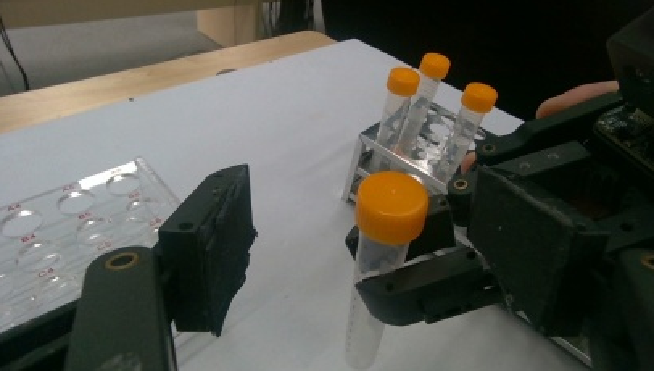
In this image, the depth of the point at (342, 105) is roughly 44.3cm.
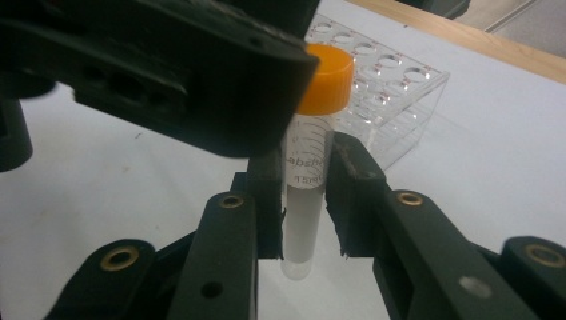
In this image, the depth of the point at (419, 166) is roughly 24.3cm.
